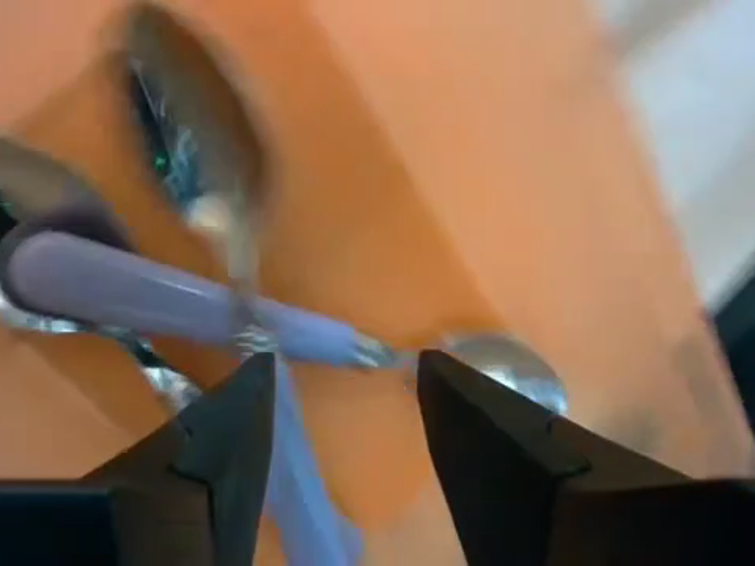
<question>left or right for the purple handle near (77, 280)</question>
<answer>left</answer>
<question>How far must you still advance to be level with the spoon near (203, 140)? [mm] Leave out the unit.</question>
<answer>23</answer>
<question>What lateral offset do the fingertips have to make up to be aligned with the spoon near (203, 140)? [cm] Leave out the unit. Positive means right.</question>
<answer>-3.4</answer>
